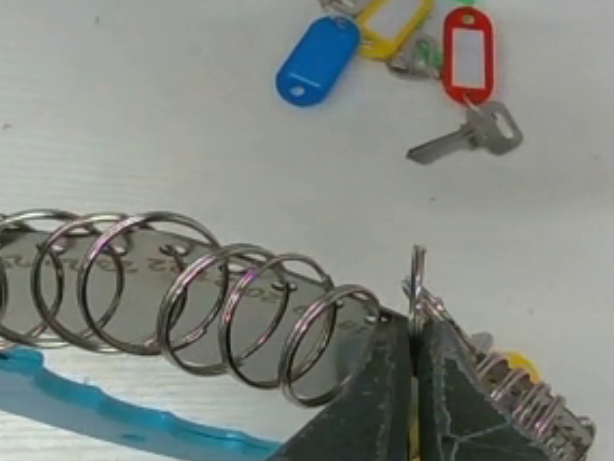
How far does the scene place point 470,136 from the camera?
1.133 feet

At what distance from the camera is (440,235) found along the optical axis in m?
0.323

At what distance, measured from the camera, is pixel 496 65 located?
0.366 m

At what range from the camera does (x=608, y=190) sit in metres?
0.344

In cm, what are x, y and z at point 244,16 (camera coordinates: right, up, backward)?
(-2.5, 8.9, -35.7)

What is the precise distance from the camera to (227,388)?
28.5cm

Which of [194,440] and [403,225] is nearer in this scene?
[194,440]

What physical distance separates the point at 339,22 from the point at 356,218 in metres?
0.089

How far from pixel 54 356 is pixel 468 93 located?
0.624 feet

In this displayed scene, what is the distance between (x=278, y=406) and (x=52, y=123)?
0.133m

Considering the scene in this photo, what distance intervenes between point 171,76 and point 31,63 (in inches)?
2.00

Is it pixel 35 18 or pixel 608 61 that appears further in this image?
pixel 608 61

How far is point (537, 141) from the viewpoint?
350 millimetres

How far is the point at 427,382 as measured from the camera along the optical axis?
0.111m

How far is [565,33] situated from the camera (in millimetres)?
381

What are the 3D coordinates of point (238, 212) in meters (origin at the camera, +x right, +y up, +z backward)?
(-0.024, 0.007, -0.315)

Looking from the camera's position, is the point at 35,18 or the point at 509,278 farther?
the point at 35,18
